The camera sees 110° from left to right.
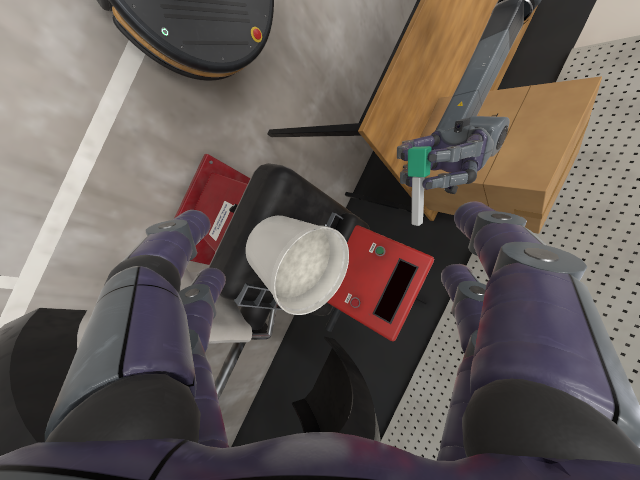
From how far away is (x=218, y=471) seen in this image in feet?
0.091

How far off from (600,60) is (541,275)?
1.912 meters

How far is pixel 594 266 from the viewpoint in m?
0.923

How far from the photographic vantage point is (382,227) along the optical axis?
1.642 m

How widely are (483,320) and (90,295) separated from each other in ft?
4.825

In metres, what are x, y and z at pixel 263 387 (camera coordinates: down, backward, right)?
(1.263, -1.920, -0.484)

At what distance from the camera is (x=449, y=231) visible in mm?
1340

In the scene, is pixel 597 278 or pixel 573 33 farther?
pixel 573 33

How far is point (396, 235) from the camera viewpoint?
1552 millimetres

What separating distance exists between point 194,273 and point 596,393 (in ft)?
3.168

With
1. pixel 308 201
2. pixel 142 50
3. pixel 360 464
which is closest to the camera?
pixel 360 464

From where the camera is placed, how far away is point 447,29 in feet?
2.920

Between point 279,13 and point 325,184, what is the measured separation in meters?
0.958

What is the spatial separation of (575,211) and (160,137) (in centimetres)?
189.0

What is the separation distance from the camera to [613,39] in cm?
111.8

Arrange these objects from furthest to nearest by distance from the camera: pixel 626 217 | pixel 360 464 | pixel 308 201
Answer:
1. pixel 626 217
2. pixel 308 201
3. pixel 360 464

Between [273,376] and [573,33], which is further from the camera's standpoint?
[273,376]

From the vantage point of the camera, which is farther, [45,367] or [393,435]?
[393,435]

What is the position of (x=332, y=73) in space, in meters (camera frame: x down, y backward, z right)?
(-1.076, -1.449, 0.081)

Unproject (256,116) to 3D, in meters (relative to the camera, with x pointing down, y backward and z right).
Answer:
(-0.680, -1.235, -0.350)

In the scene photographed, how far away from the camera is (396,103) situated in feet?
2.741

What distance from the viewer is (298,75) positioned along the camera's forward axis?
131.3 centimetres

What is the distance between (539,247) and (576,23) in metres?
2.143
